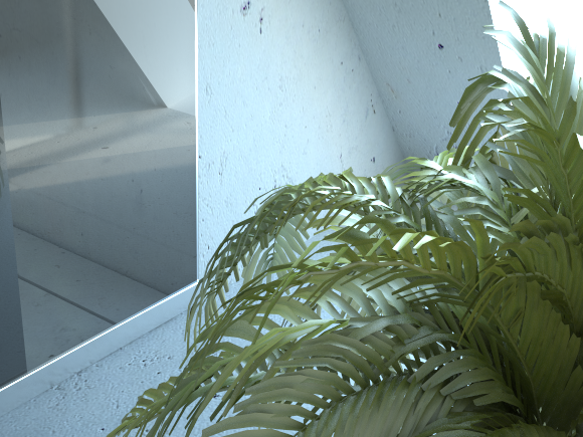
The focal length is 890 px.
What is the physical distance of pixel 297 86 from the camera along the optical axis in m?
2.19

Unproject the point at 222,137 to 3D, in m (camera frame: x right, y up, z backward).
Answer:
(-0.16, 0.18, -2.01)

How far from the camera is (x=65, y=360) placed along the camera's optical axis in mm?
1804

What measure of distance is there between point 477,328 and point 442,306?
0.16 ft

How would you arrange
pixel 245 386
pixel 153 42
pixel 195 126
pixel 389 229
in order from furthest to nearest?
pixel 195 126
pixel 153 42
pixel 245 386
pixel 389 229

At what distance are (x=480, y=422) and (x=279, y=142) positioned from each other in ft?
4.44

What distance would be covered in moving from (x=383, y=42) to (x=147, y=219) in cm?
82

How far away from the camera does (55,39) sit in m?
1.56

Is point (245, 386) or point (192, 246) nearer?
point (245, 386)

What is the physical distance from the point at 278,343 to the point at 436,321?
0.17m

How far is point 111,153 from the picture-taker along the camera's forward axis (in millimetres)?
1747

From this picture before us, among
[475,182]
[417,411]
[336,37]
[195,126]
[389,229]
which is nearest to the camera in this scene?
[389,229]

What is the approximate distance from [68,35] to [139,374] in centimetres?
70

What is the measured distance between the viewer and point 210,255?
82.9 inches

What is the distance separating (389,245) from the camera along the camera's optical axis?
0.79 m

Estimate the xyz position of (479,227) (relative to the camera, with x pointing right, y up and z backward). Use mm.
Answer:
(166, -8, -781)

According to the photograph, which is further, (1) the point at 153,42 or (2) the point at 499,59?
(2) the point at 499,59

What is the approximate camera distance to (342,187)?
40.3 inches

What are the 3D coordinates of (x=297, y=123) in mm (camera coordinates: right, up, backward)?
(14, 241, -2239)

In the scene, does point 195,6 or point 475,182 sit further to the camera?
point 195,6

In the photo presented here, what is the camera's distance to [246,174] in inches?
83.8

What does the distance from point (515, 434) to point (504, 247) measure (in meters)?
0.21

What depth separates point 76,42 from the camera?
1600 mm
